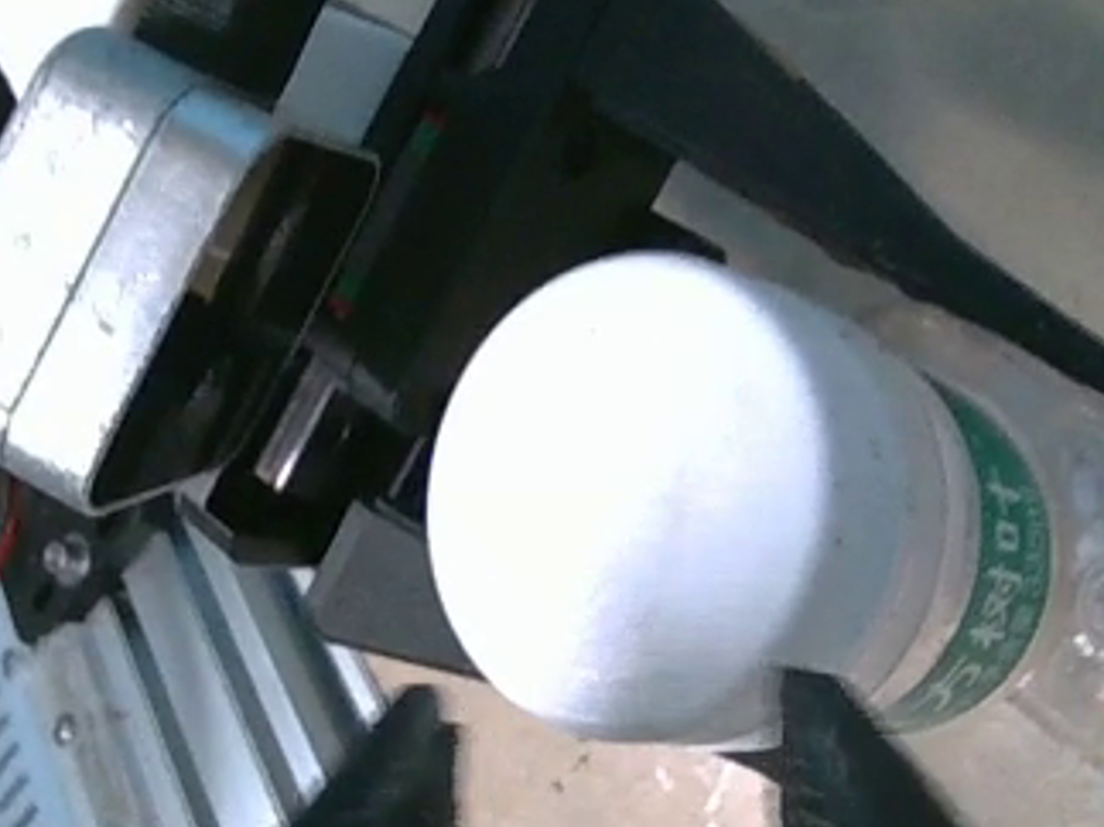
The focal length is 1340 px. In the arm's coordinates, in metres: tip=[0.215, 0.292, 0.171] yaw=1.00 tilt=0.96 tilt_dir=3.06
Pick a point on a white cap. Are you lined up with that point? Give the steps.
White cap: at (685, 469)
Going straight down, the gripper lands at: (959, 747)
Gap right in the picture: about 0.004 m
Gap up in the picture: about 0.020 m
Picture right, in the arm's axes = (cos(yaw), sin(yaw)) = (cos(1.00), sin(1.00)) = (0.540, 0.841)
Picture up, in the arm's axes = (-sin(yaw), cos(yaw)) = (-0.841, 0.540)
Move = gap right * picture right + gap up * picture up = 0.004 * (0.540, 0.841) + 0.020 * (-0.841, 0.540) = (-0.015, 0.014) m
Goal = tip + move = (0.215, 0.292) + (-0.015, 0.014) = (0.200, 0.306) m
Distance to move = sqrt((-0.015)^2 + 0.014^2) = 0.021 m
Lined up (within 0.02 m)? 0.021 >= 0.02, so no
